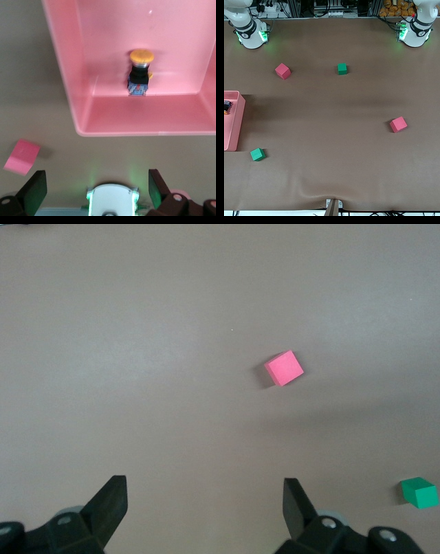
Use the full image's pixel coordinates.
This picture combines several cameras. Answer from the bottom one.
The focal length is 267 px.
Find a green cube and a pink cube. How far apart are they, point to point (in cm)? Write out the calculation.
Green cube: at (419, 492), depth ≈ 62.5 cm
Pink cube: at (284, 368), depth ≈ 59.0 cm
Difference across the image ≈ 43.7 cm
Depth difference = 62.5 - 59.0 = 3.5 cm
Total distance = √(difference across the image² + depth difference²) = √(43.7² + 3.5²) = 43.8 cm
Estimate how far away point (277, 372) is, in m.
0.59
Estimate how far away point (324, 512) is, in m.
0.68
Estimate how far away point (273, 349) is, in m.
0.65
